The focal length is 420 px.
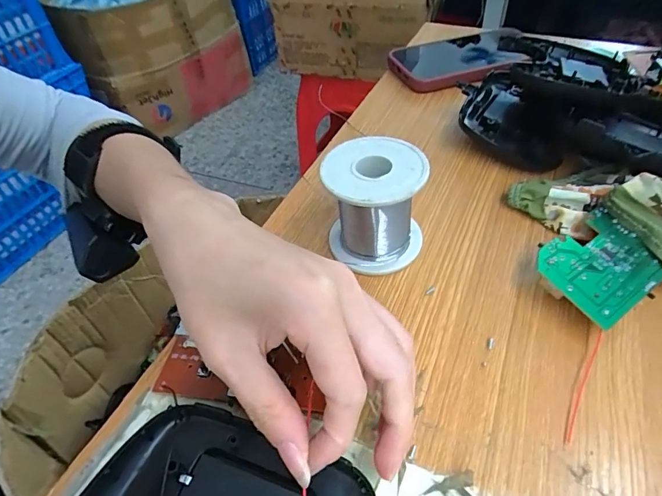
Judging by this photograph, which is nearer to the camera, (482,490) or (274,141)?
(482,490)

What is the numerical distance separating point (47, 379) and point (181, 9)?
1.429 meters

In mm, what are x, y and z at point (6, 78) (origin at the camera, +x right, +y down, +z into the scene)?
(-203, -106, 279)

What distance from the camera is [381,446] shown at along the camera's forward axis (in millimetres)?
173

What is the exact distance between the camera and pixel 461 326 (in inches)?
9.41

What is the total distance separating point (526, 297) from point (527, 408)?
0.232ft

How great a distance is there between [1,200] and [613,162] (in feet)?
4.871

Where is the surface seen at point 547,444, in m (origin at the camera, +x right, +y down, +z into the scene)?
(0.102, 0.093, 0.192)

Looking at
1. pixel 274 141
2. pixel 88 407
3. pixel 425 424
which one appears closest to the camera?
pixel 425 424

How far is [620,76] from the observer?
12.63 inches

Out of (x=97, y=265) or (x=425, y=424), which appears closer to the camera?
(x=425, y=424)

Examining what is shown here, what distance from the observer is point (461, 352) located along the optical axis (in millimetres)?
228

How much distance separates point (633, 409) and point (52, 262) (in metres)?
1.580

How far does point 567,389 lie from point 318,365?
0.138 metres

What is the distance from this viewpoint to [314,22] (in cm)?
95.9

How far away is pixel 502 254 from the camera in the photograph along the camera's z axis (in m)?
0.276

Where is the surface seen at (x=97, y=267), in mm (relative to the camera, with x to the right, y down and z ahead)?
(-154, 13, 290)

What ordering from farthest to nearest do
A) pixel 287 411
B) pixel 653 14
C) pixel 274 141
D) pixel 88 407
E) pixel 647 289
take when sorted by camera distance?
pixel 274 141 → pixel 653 14 → pixel 88 407 → pixel 647 289 → pixel 287 411

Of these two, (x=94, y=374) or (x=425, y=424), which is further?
(x=94, y=374)

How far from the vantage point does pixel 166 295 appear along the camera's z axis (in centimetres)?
73.7

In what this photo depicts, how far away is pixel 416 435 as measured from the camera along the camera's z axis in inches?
7.90

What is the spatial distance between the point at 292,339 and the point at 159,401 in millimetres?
110

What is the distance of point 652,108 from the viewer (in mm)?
323
